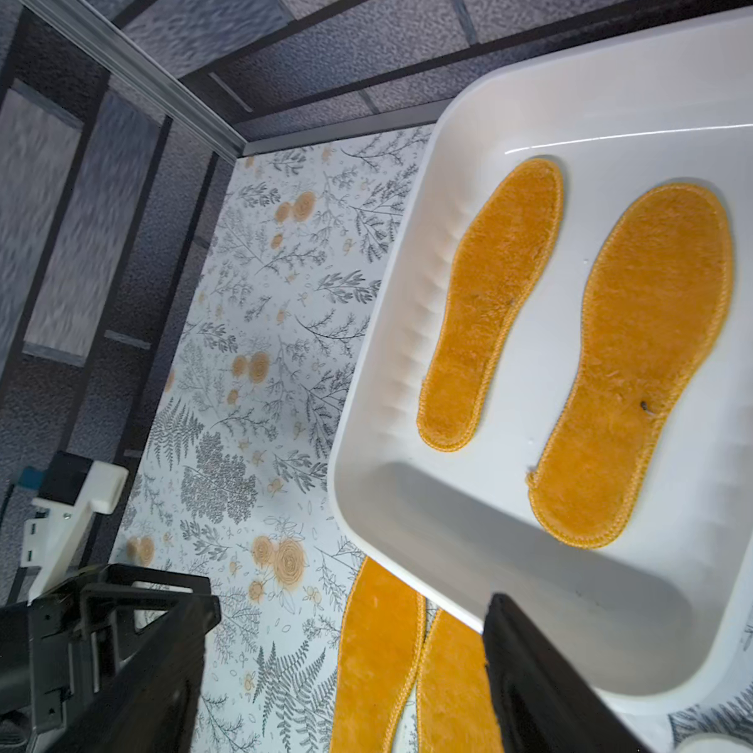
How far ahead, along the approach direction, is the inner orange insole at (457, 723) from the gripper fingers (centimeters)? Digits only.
10.4
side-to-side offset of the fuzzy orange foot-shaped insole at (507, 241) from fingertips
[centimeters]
13.7 right
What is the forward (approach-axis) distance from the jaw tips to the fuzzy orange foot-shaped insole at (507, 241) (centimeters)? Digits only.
30.1
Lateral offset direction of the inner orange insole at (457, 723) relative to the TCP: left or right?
right
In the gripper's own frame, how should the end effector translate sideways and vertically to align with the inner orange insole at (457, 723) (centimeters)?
8.2 right / 24.9 down
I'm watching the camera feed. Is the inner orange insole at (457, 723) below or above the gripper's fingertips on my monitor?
below
